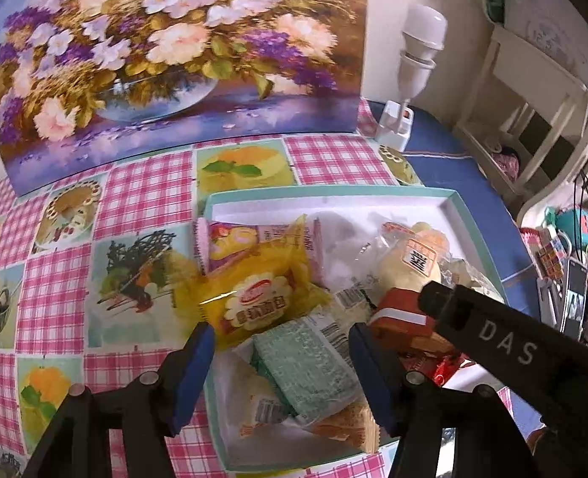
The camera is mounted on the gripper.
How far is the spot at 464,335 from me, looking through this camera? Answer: 6.5cm.
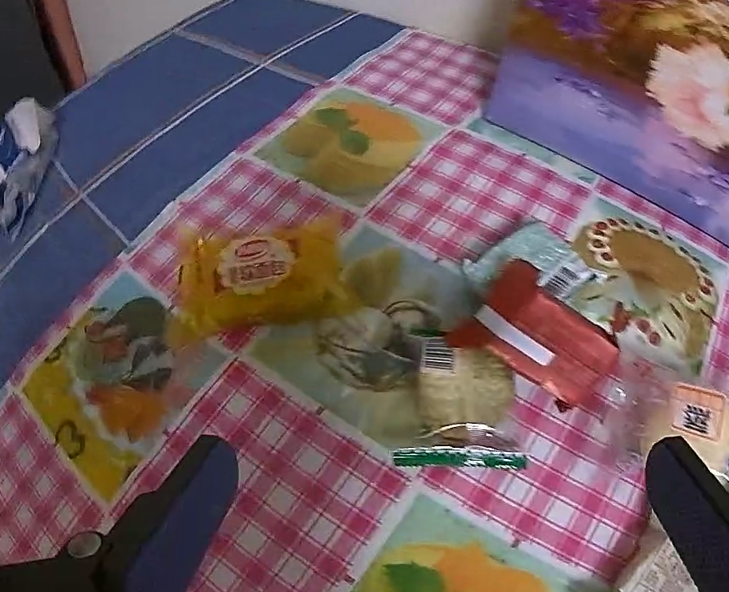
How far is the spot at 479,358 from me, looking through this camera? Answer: 24.5cm.
